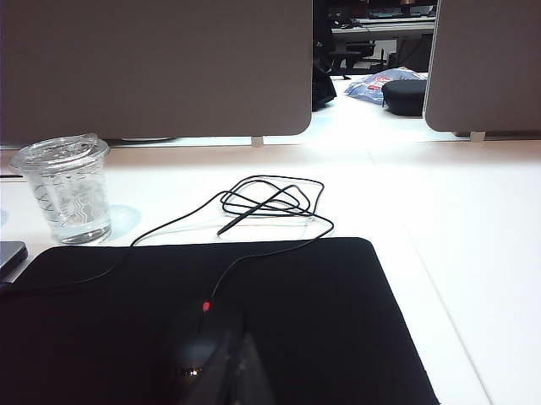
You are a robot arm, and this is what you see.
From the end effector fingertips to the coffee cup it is 377 millimeters.
